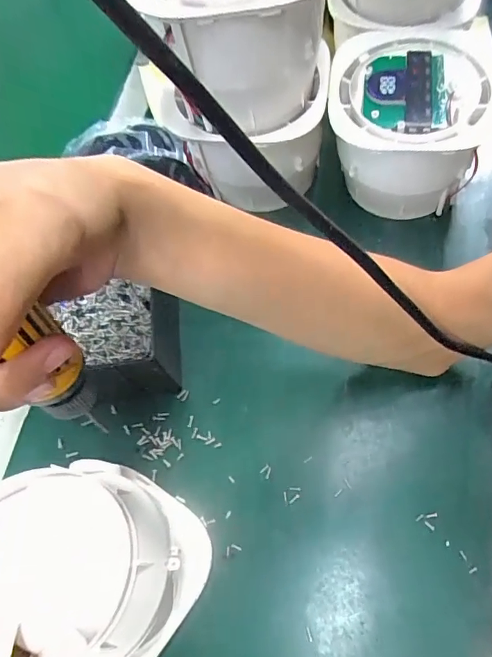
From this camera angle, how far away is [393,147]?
1.175 ft

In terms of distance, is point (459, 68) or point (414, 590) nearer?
point (414, 590)

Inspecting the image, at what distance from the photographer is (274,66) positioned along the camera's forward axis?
34.7 centimetres

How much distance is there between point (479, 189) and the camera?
16.81 inches

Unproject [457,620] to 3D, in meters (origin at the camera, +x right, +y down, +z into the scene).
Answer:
(0.149, 0.207, 0.283)

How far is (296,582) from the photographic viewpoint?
0.318m

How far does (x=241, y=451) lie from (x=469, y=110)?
333 mm

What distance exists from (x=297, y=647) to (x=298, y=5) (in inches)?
16.76

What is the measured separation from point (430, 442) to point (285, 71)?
299mm

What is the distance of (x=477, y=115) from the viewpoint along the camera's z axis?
0.362 m

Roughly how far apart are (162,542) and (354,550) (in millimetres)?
140

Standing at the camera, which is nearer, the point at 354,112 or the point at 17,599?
the point at 17,599

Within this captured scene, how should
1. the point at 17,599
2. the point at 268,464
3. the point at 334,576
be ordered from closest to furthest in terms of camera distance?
the point at 17,599 → the point at 334,576 → the point at 268,464

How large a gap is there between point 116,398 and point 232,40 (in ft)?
0.920

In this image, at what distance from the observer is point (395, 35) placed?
1.360 feet

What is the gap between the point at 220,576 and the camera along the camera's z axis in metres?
0.328

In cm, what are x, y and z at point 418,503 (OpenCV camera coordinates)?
(13.3, 13.7, 32.1)

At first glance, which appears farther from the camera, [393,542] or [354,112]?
[354,112]

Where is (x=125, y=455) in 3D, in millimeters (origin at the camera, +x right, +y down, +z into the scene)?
(-93, 108, 384)

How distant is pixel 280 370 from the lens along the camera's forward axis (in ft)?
1.281

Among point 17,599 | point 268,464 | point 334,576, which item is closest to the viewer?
point 17,599

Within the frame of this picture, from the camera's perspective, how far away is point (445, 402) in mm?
349

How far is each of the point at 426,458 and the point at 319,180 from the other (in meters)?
0.301
